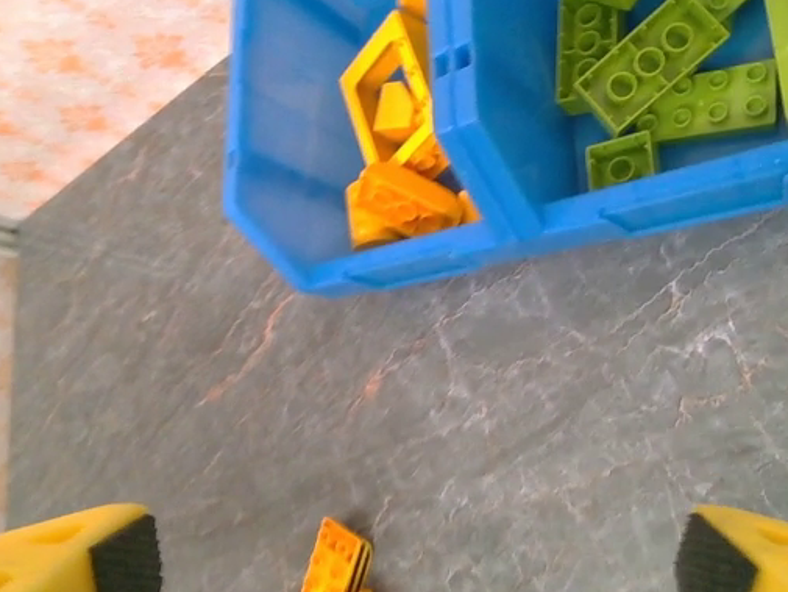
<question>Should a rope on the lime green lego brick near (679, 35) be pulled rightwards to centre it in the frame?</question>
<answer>No.</answer>
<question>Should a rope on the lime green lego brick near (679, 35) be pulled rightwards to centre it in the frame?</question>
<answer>No.</answer>
